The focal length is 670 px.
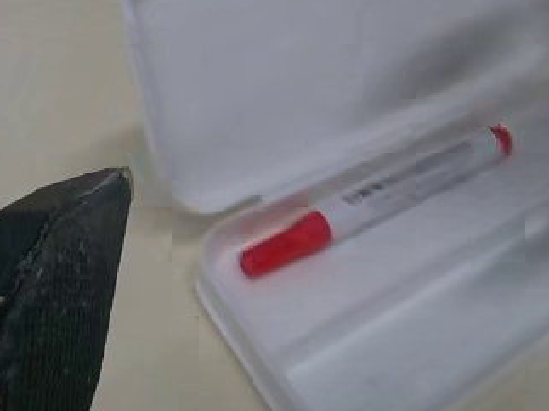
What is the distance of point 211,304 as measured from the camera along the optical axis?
23.0 cm

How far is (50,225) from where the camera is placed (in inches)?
2.98

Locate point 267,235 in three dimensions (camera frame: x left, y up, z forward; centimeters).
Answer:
(0.2, -1.0, 23.9)

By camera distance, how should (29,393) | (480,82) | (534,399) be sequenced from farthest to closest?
(480,82)
(534,399)
(29,393)

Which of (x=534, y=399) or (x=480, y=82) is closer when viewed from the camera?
(x=534, y=399)

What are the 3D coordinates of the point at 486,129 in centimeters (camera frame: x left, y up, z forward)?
(-9.0, 3.2, 27.8)

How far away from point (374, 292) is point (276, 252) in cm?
3.6

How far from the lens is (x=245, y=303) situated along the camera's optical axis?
224 millimetres

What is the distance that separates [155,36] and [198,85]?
2.2 cm

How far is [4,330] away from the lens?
6.5 centimetres

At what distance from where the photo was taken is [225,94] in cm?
21.9

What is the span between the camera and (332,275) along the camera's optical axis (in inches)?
9.14

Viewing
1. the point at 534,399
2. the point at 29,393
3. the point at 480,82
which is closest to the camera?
the point at 29,393

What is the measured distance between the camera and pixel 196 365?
21.9 cm

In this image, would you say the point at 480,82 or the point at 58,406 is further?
the point at 480,82

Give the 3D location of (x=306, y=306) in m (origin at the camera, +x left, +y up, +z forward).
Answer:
(-0.011, -0.033, 0.224)

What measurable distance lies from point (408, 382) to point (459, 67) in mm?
134

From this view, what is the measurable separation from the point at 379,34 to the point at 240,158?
71 millimetres

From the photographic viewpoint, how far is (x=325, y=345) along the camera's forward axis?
0.715ft

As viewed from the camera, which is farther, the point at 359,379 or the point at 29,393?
the point at 359,379

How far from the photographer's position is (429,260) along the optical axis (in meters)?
0.239

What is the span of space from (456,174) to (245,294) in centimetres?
9.5

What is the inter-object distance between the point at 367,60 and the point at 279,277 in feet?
0.284
